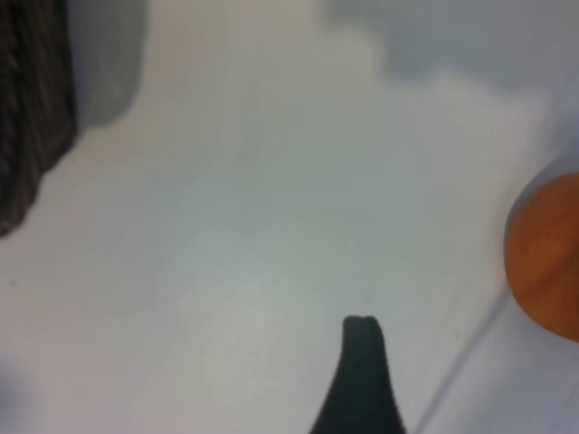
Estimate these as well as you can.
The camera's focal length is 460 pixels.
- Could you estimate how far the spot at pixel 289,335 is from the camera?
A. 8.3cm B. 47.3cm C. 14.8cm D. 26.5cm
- D
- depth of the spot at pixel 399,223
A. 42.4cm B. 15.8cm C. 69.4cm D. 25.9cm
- D
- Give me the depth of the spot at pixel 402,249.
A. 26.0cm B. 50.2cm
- A
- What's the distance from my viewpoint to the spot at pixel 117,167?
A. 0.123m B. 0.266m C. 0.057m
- B
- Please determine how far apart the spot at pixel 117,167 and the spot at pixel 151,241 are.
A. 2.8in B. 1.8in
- B
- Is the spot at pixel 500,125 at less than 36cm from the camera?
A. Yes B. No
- A
